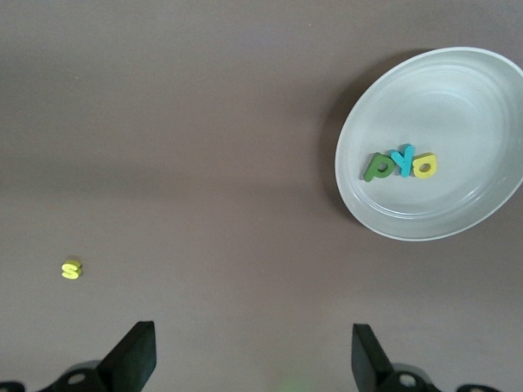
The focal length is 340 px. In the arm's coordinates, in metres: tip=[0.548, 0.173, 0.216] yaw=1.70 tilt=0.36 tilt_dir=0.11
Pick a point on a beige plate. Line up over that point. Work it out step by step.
Beige plate: at (470, 91)
Going straight down, the gripper lands at: (267, 169)
Gap right in the image ≈ 0.193 m
Gap up in the image ≈ 0.083 m
Image right, in the arm's axes = (cos(yaw), sin(yaw)) = (cos(1.70), sin(1.70)) = (-0.129, 0.992)
Image up, in the arm's axes = (-sin(yaw), cos(yaw)) = (-0.992, -0.129)
Move = gap right × image right + gap up × image up = 0.193 × (-0.129, 0.992) + 0.083 × (-0.992, -0.129) = (-0.107, 0.181) m
Goal = tip + move = (0.548, 0.173) + (-0.107, 0.181) = (0.441, 0.354) m
Length of the move = √((-0.107)² + 0.181²) = 0.210 m
Lined up before the move (within 0.02 m)? 0.210 ≥ 0.02, so no
